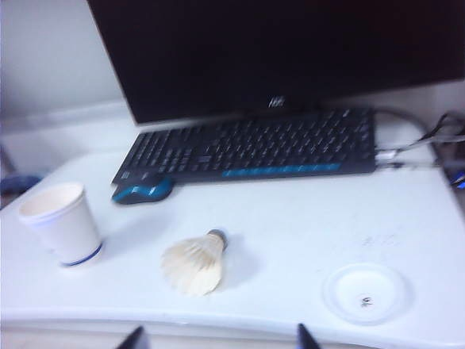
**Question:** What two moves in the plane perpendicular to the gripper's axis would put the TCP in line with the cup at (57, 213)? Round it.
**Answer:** Left 22 cm, down 15 cm.

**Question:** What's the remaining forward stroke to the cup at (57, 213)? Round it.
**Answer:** 26 cm.

